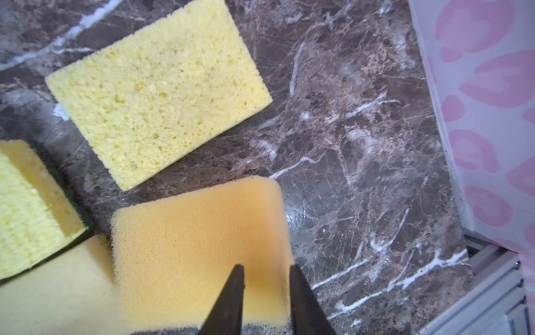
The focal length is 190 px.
need to line up on the pale yellow sponge, how much each way
Answer:
8 centimeters left; 7 centimeters up
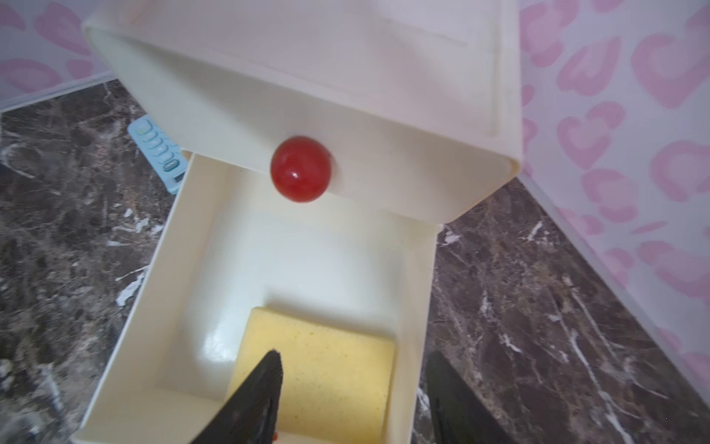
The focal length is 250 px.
need to line up on the sponge @ (327,369), how much each way
Answer:
2 centimeters left; 9 centimeters down
